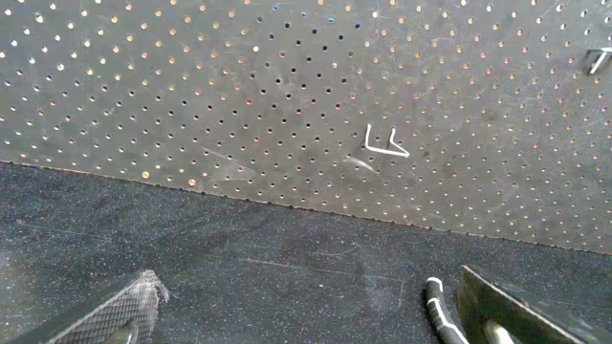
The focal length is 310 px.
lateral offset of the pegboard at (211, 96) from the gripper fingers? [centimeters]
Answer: left 10.4 centimeters
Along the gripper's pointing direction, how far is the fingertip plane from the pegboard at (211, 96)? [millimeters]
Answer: 237 millimeters
